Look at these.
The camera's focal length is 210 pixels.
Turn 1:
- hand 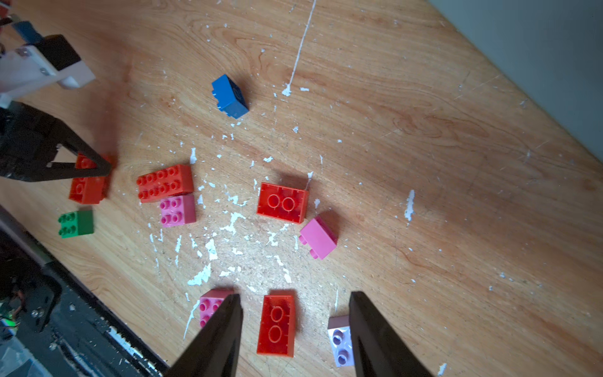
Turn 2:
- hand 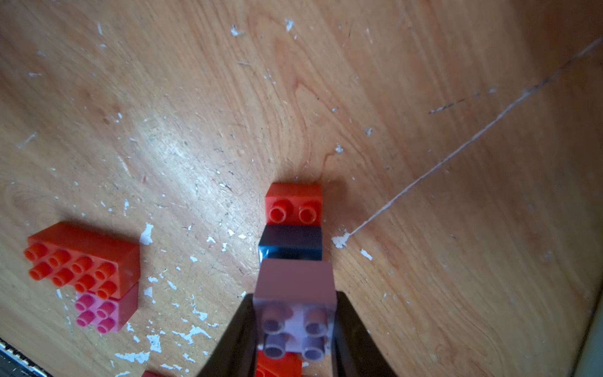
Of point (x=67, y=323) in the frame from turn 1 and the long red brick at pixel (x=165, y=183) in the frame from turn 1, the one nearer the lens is the long red brick at pixel (x=165, y=183) in the frame from turn 1.
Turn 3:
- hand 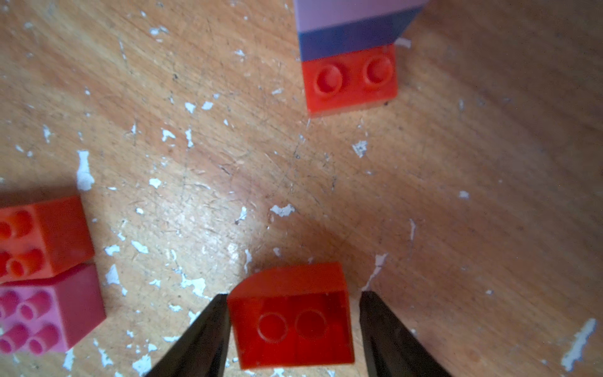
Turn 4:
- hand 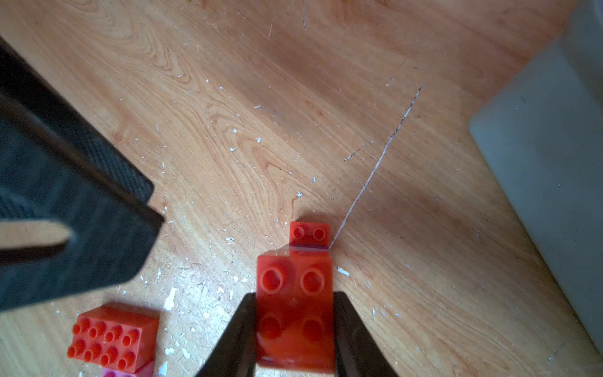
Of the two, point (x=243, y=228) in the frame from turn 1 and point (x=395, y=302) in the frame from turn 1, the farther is point (x=243, y=228) in the frame from turn 1.
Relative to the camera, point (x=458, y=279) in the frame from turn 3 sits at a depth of 0.10 m.
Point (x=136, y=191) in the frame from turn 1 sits 0.29 m from the camera.
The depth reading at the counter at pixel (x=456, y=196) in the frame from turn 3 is 0.10 m.
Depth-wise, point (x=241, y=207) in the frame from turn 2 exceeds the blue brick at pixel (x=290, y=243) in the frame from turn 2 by 0.04 m.
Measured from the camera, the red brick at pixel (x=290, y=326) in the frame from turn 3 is 0.09 m away.
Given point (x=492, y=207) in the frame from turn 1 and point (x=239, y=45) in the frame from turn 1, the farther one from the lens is point (x=239, y=45) in the frame from turn 1.
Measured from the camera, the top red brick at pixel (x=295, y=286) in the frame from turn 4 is 0.08 m away.
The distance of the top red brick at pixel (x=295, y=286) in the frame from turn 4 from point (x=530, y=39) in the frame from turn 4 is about 0.29 m.
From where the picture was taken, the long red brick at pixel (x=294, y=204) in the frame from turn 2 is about 0.12 m away.
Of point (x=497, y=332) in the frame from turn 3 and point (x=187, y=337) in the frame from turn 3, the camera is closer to point (x=187, y=337) in the frame from turn 3.
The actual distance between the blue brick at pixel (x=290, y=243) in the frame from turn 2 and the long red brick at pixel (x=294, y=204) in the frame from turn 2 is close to 0.02 m.
